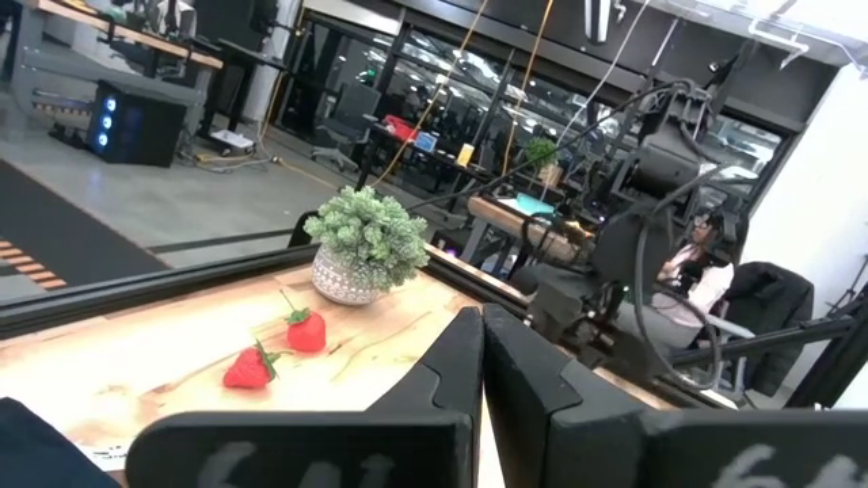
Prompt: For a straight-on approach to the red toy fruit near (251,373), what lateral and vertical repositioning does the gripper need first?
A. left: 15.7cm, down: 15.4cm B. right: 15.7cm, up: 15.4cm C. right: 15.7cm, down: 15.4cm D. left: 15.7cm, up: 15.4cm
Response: A.

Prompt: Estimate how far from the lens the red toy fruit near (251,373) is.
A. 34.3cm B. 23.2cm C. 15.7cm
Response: A.

